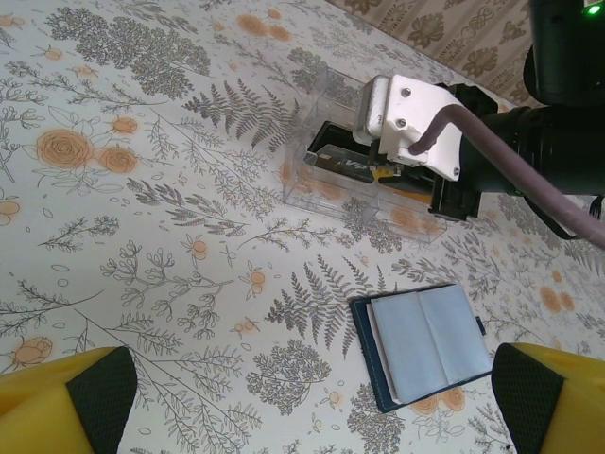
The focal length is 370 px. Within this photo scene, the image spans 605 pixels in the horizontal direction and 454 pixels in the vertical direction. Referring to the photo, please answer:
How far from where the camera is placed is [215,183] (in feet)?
1.161

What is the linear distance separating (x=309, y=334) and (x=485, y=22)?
2.175 feet

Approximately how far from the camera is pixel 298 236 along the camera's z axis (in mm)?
370

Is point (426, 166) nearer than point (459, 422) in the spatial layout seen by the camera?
Yes

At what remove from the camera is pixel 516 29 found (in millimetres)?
676

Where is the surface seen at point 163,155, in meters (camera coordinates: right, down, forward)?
(-0.133, -0.067, 0.342)

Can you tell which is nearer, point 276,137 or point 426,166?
point 426,166

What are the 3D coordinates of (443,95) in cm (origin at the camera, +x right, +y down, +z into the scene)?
(9.0, -8.6, 23.9)

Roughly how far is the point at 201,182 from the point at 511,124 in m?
0.259

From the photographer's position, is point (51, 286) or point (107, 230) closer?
point (51, 286)

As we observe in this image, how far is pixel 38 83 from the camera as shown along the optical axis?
317 mm

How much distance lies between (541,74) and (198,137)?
0.953 feet

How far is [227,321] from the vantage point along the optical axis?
301 millimetres

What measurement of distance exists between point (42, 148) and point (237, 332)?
218 millimetres

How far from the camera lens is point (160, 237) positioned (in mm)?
306

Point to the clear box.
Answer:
[326,174]

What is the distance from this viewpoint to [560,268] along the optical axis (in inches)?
22.35

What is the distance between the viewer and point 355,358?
0.338m
